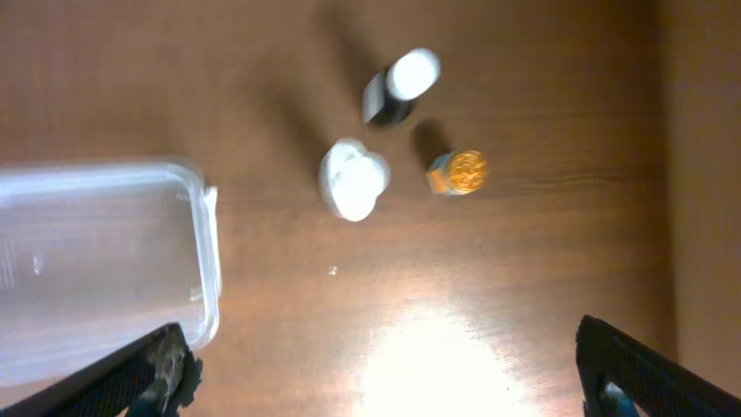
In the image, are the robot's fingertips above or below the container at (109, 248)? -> The robot's fingertips appear below the container at (109, 248) in the image.
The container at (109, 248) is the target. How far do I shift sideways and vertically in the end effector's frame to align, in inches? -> In the gripper's own frame, pointing the fingers straight at the container at (109, 248) calls for a shift of 9.3 in left and 4.1 in down.
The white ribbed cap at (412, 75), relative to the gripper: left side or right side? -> Right.
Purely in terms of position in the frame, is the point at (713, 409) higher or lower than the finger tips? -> In the frame, the point at (713, 409) appears lower than the finger tips.
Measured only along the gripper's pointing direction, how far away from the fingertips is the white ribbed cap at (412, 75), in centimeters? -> The white ribbed cap at (412, 75) is 22.8 cm ahead.
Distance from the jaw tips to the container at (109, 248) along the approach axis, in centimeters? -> 22.0 cm ahead.
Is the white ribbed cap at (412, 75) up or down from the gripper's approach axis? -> In the end effector's frame, the vertical direction toward the white ribbed cap at (412, 75) is up.
